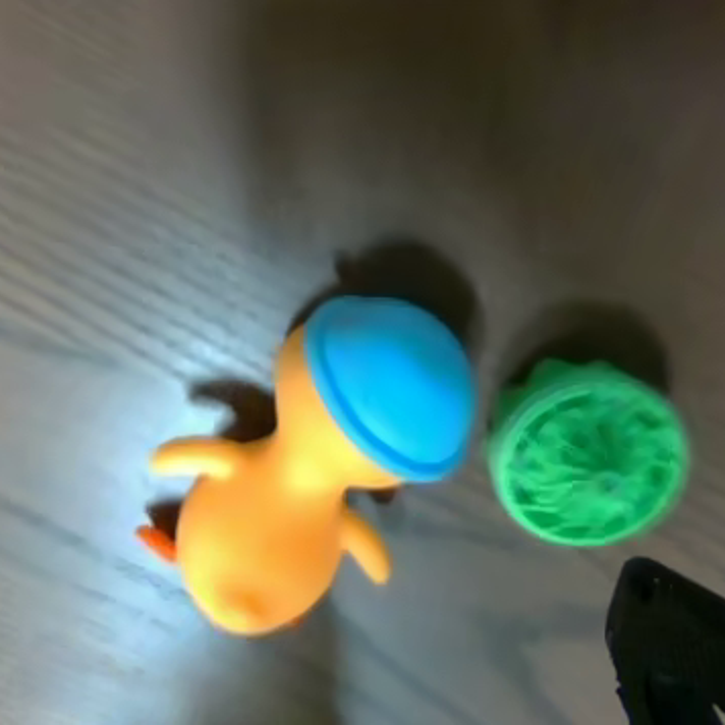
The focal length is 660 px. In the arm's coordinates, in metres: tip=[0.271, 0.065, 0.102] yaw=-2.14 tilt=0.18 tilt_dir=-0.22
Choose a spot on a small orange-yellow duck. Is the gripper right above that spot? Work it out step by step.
Small orange-yellow duck: pixel (375, 402)
Where the gripper would land: (299, 408)
Error right in the image ~ 0.019 m
Error up in the image ~ 0.006 m
Image right, in the arm's axes = (cos(yaw), sin(yaw)) = (cos(-2.14), sin(-2.14)) = (-0.539, -0.842)
Image up, in the arm's axes = (-sin(yaw), cos(yaw)) = (0.842, -0.539)
Move = error right * image right + error up * image up = 0.019 * (-0.539, -0.842) + 0.006 * (0.842, -0.539) = (-0.005, -0.019) m
Goal = tip + move = (0.271, 0.065) + (-0.005, -0.019) = (0.266, 0.046) m
Distance to move = sqrt((-0.005)**2 + (-0.019)**2) = 0.01965 m
Lined up (within 0.02 m)? 0.01965 < 0.02, so yes
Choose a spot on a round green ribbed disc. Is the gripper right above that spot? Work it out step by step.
Round green ribbed disc: pixel (589, 459)
Where the gripper would land: (299, 408)
Error right in the image ~ 0.080 m
Error up in the image ~ -0.016 m
Image right, in the arm's axes = (cos(yaw), sin(yaw)) = (cos(-2.14), sin(-2.14)) = (-0.539, -0.842)
Image up, in the arm's axes = (-sin(yaw), cos(yaw)) = (0.842, -0.539)
Move = error right * image right + error up * image up = 0.080 * (-0.539, -0.842) + (-0.016) * (0.842, -0.539) = (-0.057, -0.059) m
Goal = tip + move = (0.271, 0.065) + (-0.057, -0.059) = (0.214, 0.006) m
Distance to move = sqrt((-0.057)**2 + (-0.059)**2) = 0.082 m
Lined up (within 0.02 m)? 0.082 >= 0.02, so no
